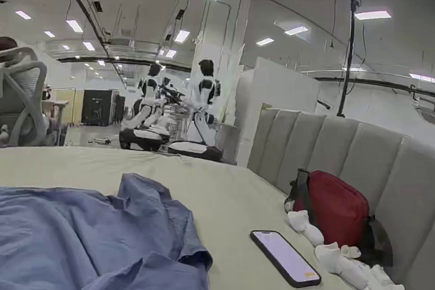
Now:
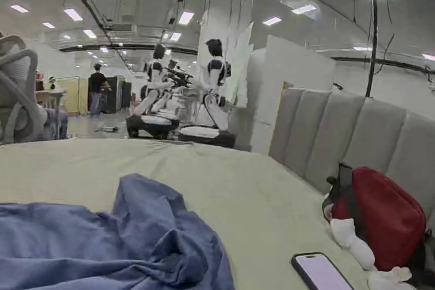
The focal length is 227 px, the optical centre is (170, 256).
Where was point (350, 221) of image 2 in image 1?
[304, 212]
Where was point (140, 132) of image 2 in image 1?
[132, 145]
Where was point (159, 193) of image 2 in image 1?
[152, 187]
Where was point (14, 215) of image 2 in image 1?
[38, 195]
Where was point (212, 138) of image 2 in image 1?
[200, 153]
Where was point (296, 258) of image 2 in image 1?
[254, 232]
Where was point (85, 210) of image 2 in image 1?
[98, 193]
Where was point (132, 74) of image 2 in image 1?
[126, 88]
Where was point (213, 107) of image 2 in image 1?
[202, 124]
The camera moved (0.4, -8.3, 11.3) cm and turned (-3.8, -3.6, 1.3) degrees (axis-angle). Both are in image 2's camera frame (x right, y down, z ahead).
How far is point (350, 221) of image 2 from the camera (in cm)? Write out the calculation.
In image 1: (304, 212)
Lens distortion: too large to triangulate
Estimated depth ≈ 36.5 cm
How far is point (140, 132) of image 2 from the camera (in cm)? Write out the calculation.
In image 1: (132, 145)
Lens distortion: too large to triangulate
Estimated depth ≈ 318.9 cm
